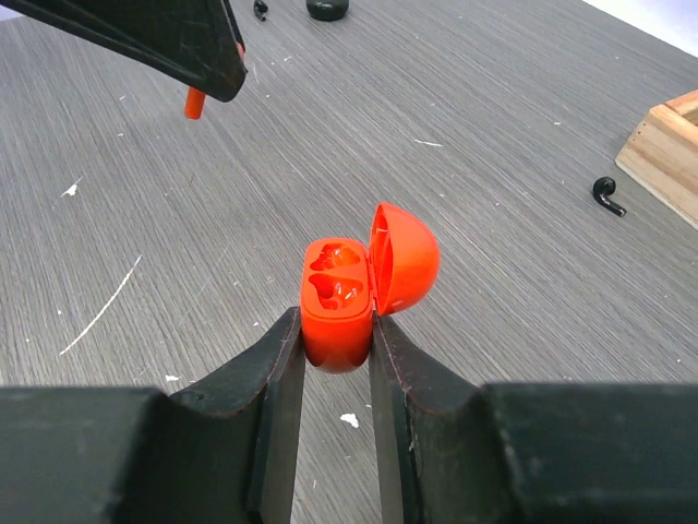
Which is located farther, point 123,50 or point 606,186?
point 606,186

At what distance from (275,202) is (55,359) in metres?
0.175

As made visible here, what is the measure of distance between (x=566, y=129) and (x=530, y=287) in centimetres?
18.1

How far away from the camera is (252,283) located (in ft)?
0.933

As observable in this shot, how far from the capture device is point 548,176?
344 millimetres

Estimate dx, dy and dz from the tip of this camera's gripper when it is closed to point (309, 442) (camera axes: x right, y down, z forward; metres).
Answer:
(-0.016, 0.076, 0.078)

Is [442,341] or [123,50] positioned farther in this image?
[442,341]

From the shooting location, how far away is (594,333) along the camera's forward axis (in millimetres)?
265

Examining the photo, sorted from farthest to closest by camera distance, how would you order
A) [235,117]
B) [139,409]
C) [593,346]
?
[235,117]
[593,346]
[139,409]

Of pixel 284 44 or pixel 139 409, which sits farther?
pixel 284 44

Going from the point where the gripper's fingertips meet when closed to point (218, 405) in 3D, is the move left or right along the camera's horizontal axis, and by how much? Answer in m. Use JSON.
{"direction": "left", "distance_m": 0.018}

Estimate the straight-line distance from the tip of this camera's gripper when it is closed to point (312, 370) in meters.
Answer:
0.111

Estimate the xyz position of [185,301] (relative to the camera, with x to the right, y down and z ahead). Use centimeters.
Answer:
(-10.1, 2.2, 27.6)

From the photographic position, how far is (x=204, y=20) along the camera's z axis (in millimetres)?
128

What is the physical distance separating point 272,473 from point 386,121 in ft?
1.149

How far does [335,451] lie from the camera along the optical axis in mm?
225

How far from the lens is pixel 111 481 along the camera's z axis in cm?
3.2

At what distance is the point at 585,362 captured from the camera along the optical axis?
0.254 meters

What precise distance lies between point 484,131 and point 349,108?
123 mm

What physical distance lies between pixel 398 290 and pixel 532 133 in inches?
12.84

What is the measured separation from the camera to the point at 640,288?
11.16 inches

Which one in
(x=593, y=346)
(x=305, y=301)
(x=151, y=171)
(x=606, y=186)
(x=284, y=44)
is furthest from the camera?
(x=284, y=44)

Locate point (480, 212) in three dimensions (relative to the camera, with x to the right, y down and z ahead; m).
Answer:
(0.103, -0.041, 0.321)

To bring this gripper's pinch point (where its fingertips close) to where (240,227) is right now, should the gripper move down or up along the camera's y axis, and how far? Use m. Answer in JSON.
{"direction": "up", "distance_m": 0.046}

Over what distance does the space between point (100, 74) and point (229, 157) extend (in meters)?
0.191

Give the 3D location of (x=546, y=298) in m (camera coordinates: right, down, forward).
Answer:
(0.133, 0.021, 0.279)

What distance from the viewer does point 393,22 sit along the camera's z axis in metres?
0.484
